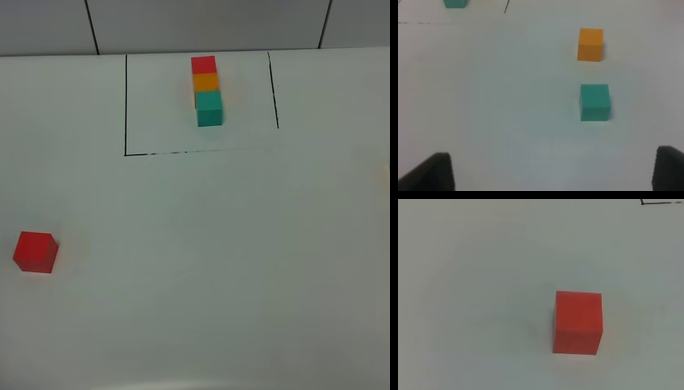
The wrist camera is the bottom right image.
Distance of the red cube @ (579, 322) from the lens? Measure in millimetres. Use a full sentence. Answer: The estimated depth of the red cube @ (579, 322) from the camera is 315 mm.
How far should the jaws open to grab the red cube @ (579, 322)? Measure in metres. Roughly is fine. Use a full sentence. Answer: Measured across, the red cube @ (579, 322) comes to 0.04 m.
